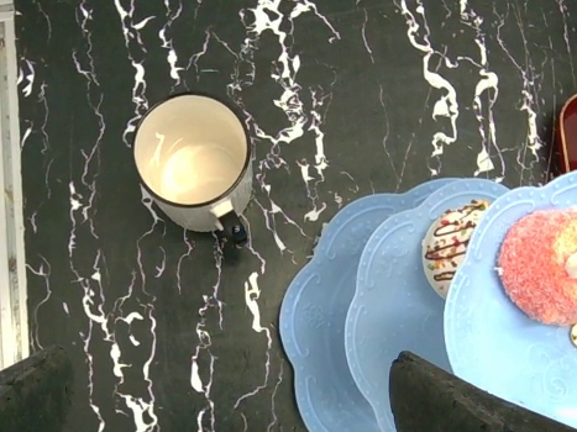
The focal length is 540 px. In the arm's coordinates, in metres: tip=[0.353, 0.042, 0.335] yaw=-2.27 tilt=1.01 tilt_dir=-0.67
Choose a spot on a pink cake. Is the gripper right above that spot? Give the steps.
Pink cake: at (568, 274)
Spot straight below the gripper: (250, 360)
Offset right in the image ≈ 0.143 m
Offset up in the image ≈ 0.035 m
Image right, in the arm's axes = (cos(yaw), sin(yaw)) = (cos(-2.27), sin(-2.27)) = (-0.644, -0.765)
Image up, in the arm's axes = (-sin(yaw), cos(yaw)) = (0.765, -0.644)
Move = offset right * image right + offset up * image up = 0.143 * (-0.644, -0.765) + 0.035 * (0.765, -0.644) = (-0.065, -0.132) m
Target = tip + move = (0.353, 0.042) + (-0.065, -0.132) = (0.288, -0.090) m
Distance to move = sqrt((-0.065)^2 + (-0.132)^2) = 0.147 m
Lined up (within 0.02 m)? 0.147 >= 0.02, so no
